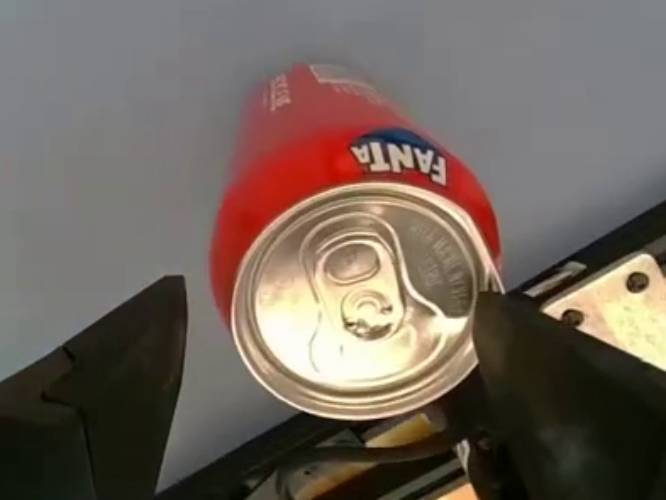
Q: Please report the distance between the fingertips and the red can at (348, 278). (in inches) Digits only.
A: 0.3
